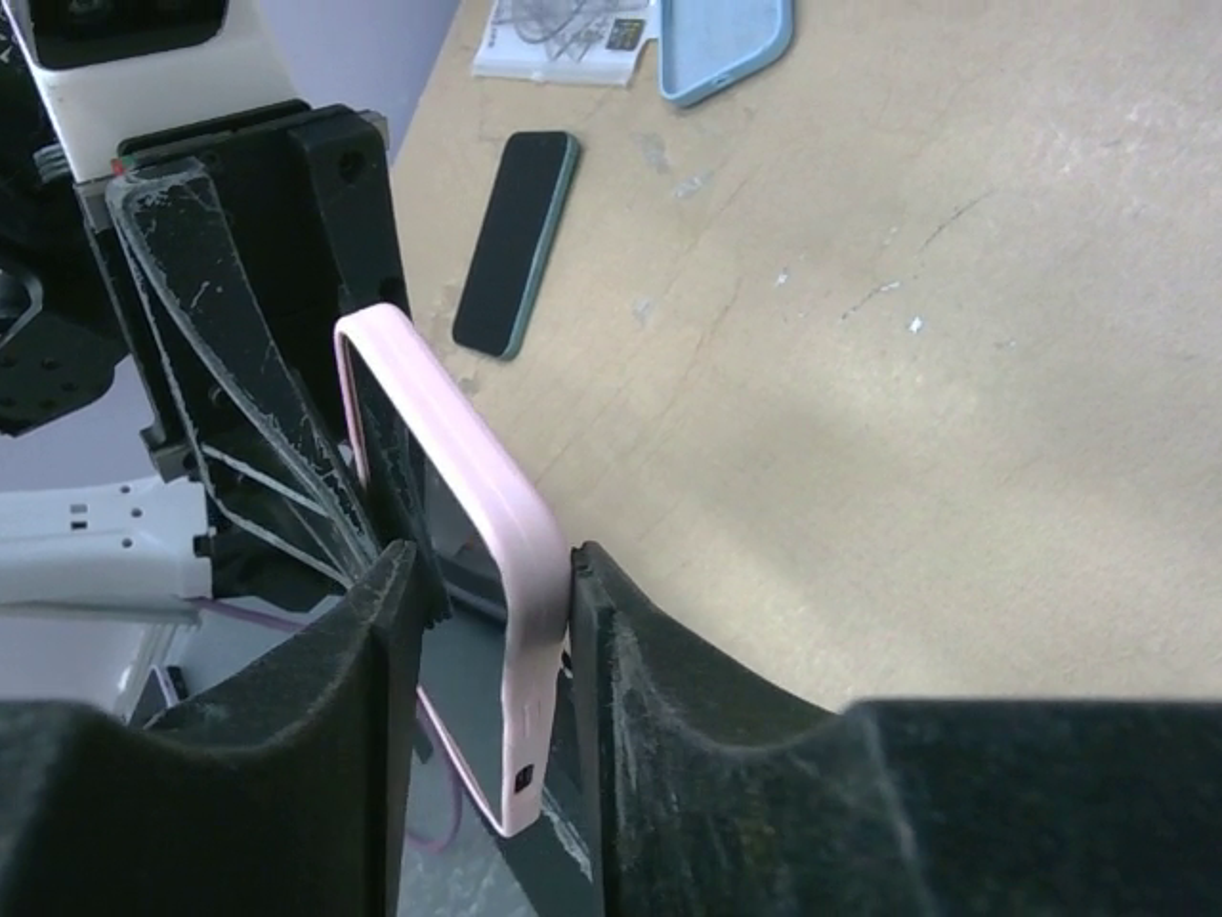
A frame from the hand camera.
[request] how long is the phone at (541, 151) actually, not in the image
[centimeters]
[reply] 14.5 cm.
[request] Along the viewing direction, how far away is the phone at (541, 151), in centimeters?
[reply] 52.8 cm.
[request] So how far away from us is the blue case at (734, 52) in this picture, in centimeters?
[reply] 42.6 cm.
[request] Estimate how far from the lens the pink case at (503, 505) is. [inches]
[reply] 5.2 in.
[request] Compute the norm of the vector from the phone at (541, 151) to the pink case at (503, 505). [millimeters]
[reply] 449 mm.
